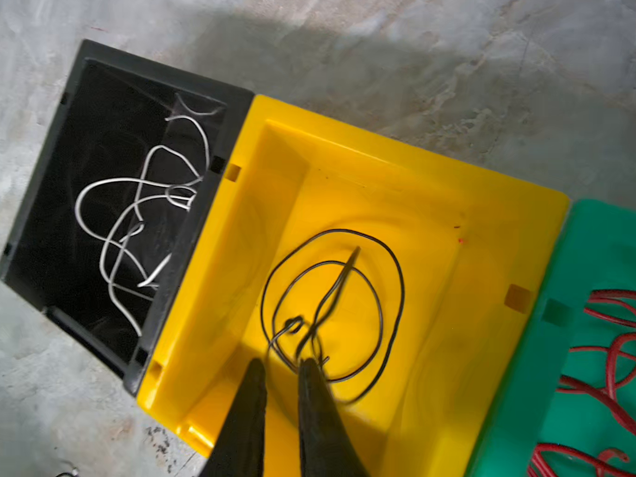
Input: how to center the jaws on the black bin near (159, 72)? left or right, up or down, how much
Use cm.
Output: 5.9 centimeters left and 6.9 centimeters up
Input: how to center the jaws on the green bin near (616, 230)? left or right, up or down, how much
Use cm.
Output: 10.1 centimeters right and 3.8 centimeters up
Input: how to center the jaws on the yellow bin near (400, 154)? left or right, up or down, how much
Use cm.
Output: 4.6 centimeters right and 4.9 centimeters up
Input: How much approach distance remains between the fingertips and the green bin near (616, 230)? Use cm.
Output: 1.5 centimeters
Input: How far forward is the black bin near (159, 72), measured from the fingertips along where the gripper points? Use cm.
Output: 10.8 centimeters
